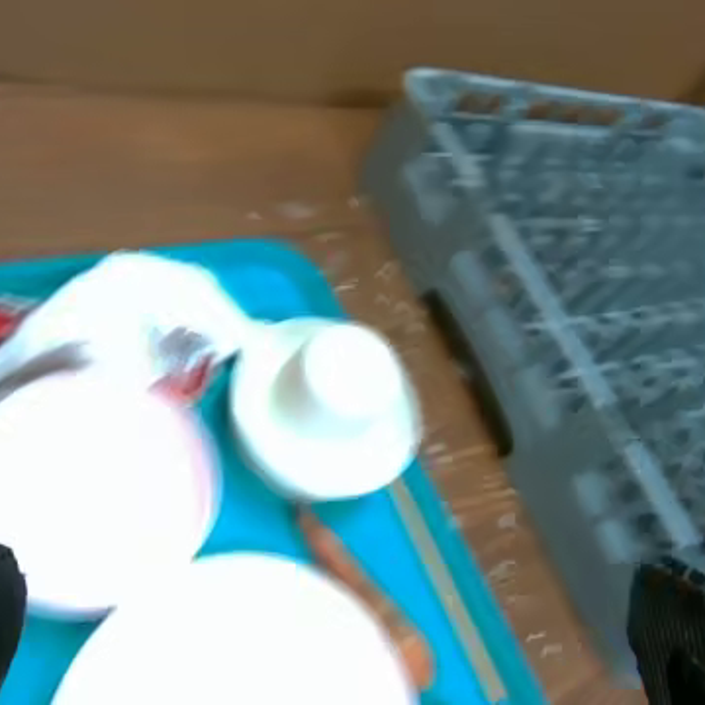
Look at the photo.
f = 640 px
If the camera pans left, does the white napkin at pixel [141, 296] leave the frame later or earlier than whatever is at the centre right now?
1. earlier
2. later
=> 2
Should a rope on the white napkin at pixel [141, 296] be pulled rightwards to centre it in the frame?
1. no
2. yes
=> 2
